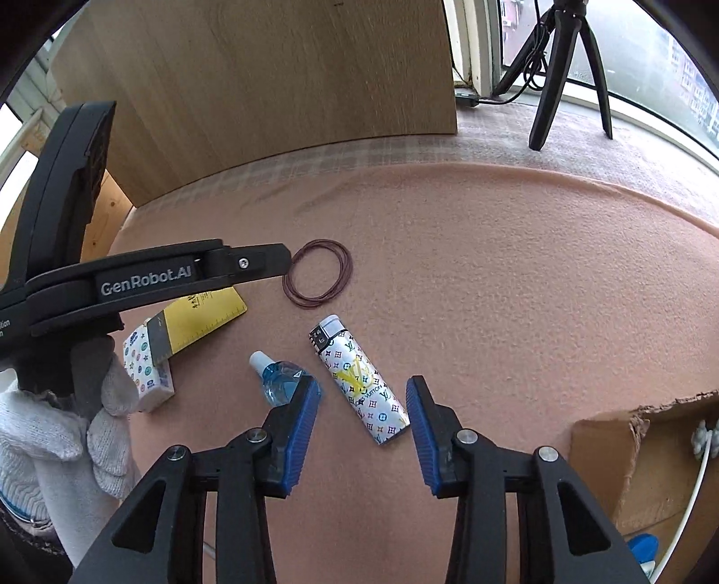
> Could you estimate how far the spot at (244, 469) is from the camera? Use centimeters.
6.0 centimeters.
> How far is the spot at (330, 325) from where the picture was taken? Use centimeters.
16.8 centimeters.
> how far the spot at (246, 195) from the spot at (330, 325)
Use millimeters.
187 millimeters.
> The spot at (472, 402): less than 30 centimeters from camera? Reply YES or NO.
YES.
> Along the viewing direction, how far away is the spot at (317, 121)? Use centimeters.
23.3 centimeters.
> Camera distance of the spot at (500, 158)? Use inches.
7.7 inches.
